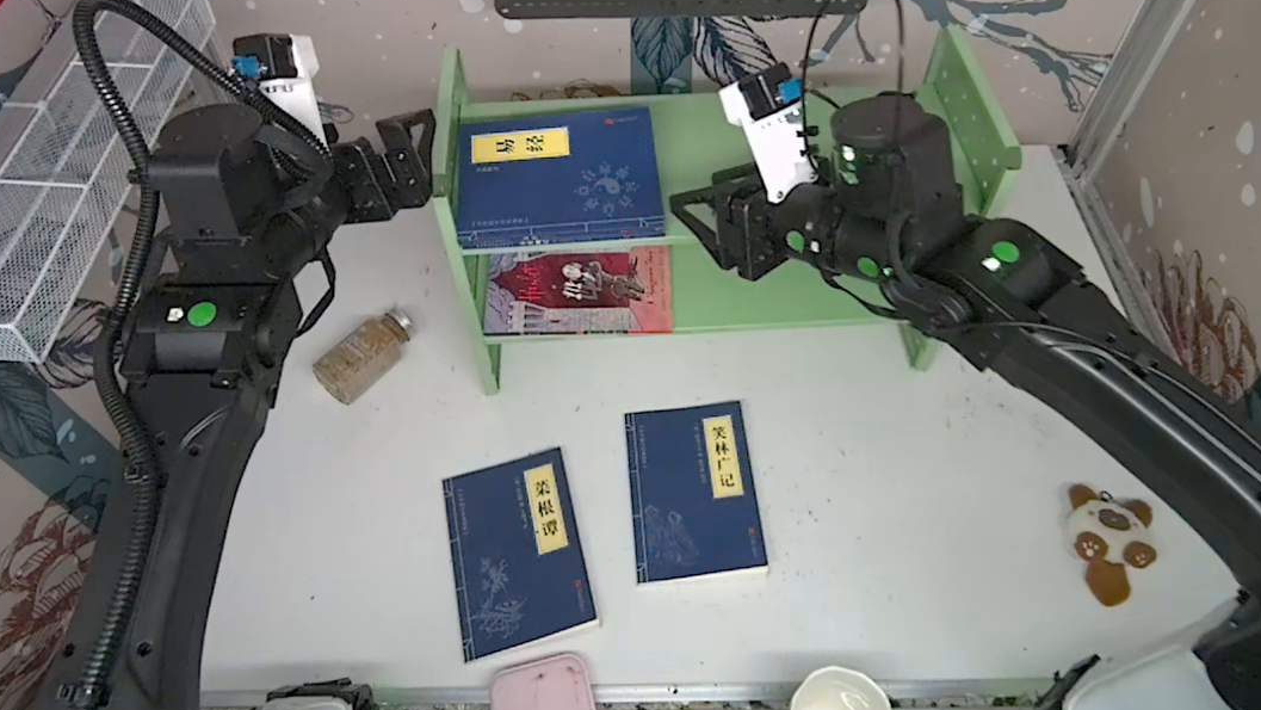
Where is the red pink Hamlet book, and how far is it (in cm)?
(550, 291), 92.5 cm
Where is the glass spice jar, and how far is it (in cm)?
(346, 369), 95.9 cm
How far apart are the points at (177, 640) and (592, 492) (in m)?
0.538
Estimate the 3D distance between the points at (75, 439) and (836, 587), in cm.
78.0
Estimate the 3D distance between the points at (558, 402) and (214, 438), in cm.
54.7
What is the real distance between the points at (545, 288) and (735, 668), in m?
0.411
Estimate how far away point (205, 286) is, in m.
0.527
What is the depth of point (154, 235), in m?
0.509
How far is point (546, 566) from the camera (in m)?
0.854
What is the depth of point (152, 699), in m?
0.389
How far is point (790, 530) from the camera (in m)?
0.895
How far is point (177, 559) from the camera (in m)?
0.424
